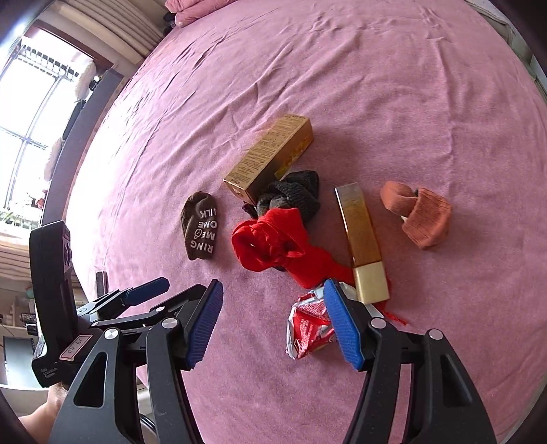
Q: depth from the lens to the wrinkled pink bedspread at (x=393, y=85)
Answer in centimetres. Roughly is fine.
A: 21 cm
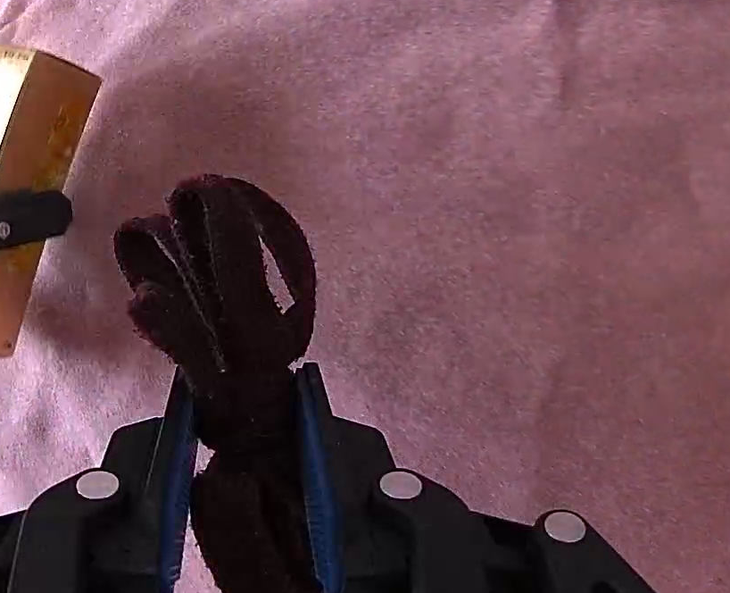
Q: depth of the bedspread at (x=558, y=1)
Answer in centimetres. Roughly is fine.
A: 16 cm
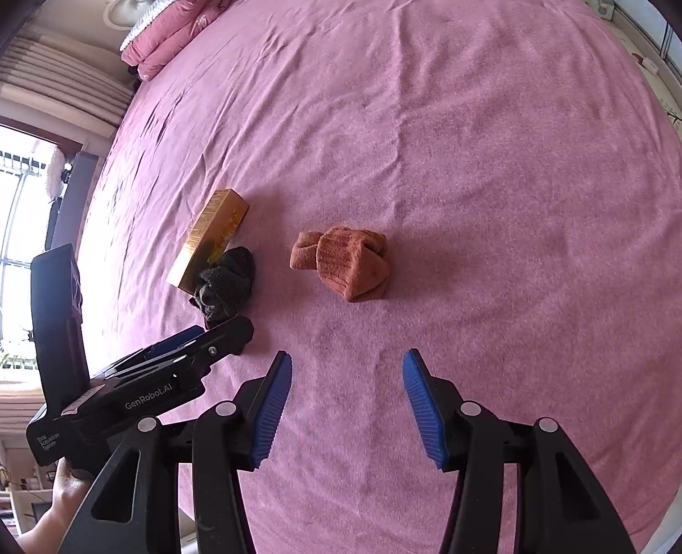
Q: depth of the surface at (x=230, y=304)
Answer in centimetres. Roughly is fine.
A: 26 cm
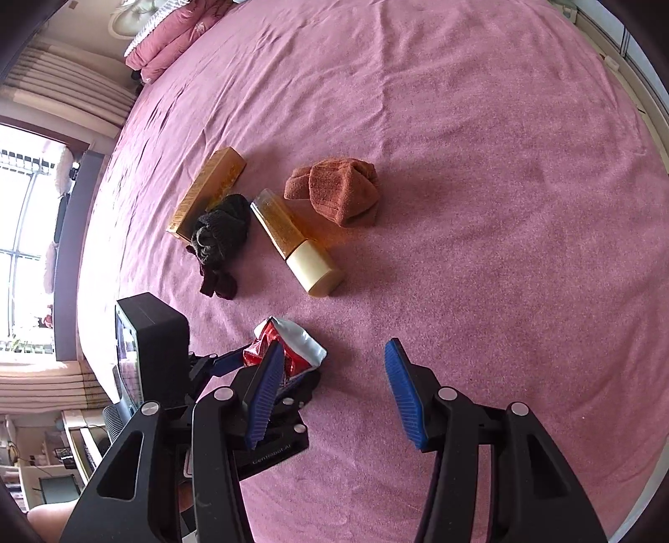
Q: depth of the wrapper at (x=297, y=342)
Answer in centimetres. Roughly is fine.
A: 20 cm
